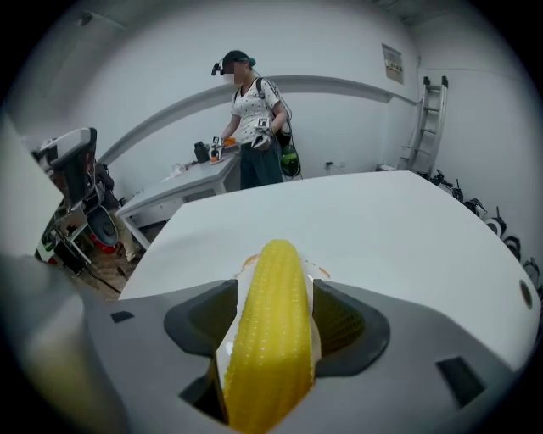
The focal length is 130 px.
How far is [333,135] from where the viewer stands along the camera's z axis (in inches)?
54.63

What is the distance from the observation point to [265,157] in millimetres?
904

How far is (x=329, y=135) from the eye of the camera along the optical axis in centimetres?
138.9

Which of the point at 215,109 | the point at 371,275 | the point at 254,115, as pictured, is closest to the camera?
the point at 371,275

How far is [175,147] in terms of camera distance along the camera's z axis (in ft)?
4.315

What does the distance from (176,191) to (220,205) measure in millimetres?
551

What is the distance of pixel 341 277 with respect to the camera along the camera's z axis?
0.436 ft

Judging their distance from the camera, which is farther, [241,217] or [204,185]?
[204,185]

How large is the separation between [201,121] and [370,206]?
1.800 metres

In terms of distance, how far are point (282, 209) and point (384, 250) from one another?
191 millimetres

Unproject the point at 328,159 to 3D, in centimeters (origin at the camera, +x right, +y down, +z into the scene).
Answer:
(77.8, -79.2, 158.9)

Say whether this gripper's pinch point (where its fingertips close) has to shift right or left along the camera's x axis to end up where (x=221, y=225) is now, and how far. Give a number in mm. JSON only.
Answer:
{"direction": "left", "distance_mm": 95}

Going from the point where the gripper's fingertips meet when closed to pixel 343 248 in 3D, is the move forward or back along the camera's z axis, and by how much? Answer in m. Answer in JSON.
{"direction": "forward", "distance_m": 0.058}

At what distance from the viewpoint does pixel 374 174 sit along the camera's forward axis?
0.333 metres

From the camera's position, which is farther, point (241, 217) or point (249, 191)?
point (249, 191)

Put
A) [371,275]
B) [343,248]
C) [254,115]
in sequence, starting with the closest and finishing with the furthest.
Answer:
[371,275]
[343,248]
[254,115]

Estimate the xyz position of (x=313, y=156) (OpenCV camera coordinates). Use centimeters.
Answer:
(54.8, -80.8, 155.8)

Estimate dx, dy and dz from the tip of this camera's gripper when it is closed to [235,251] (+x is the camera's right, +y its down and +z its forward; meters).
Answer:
(-0.051, 0.001, 0.088)

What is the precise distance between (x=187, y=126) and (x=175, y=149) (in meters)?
0.346

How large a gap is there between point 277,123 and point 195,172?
2.259ft

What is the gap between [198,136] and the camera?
1294mm

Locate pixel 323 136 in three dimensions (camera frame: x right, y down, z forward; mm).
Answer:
(654, -1023, 1405)

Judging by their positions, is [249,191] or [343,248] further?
[249,191]

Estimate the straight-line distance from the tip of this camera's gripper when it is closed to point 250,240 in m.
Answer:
0.107

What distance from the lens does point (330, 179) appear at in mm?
338

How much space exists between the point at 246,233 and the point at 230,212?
0.091 meters

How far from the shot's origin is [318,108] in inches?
47.12
